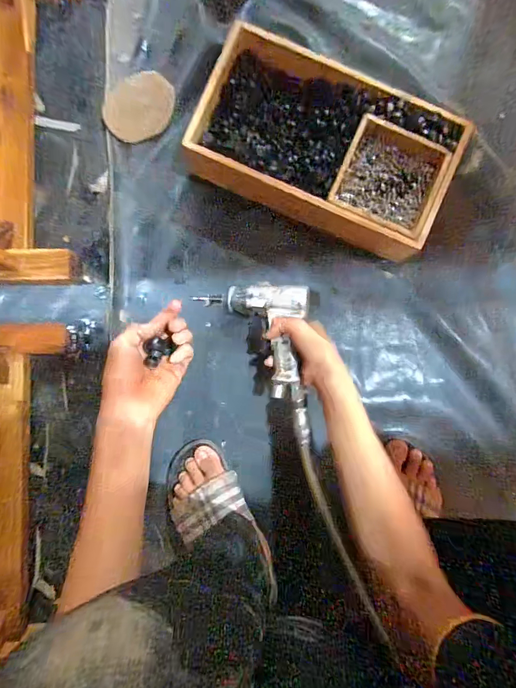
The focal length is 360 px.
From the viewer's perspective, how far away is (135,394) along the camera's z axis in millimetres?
361

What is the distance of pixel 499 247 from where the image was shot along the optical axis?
57.0cm

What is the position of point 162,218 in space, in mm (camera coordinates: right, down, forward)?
(-153, -202, 575)

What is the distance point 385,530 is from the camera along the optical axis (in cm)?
36.0

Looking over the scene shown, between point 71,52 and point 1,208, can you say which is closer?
point 1,208

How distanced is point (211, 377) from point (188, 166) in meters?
0.341

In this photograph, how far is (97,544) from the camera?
1.074 ft

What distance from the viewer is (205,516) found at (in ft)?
1.661

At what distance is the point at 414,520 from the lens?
0.353 metres

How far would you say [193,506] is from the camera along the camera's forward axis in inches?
20.38

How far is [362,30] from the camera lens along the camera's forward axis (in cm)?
59.2

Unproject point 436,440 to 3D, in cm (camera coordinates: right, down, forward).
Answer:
(28.7, 15.5, 57.6)

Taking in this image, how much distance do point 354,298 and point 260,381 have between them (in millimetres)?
206

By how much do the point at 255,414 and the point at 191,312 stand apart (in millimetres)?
194

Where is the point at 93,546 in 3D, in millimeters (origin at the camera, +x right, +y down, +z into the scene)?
(-149, 183, 325)

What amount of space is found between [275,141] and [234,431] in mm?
453

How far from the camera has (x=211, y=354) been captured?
0.582 metres

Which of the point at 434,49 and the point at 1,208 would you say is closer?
the point at 1,208

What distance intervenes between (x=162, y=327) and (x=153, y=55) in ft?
1.597

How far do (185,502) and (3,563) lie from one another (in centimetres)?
27.9
